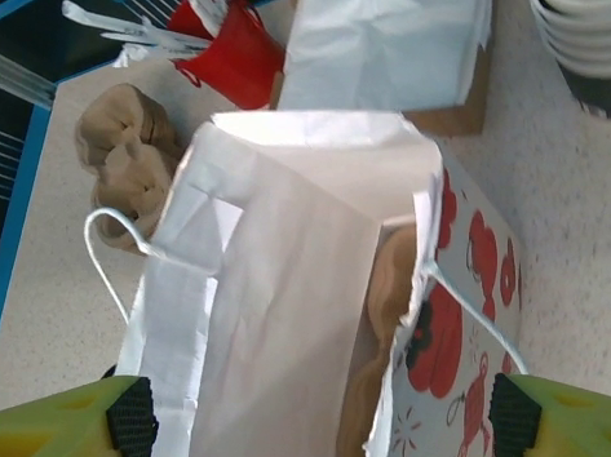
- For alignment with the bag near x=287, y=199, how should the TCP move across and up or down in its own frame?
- left: 0.7 inches / down: 2.5 inches
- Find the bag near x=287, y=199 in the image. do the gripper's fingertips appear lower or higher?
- lower
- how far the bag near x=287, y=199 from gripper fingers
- 9.3 inches
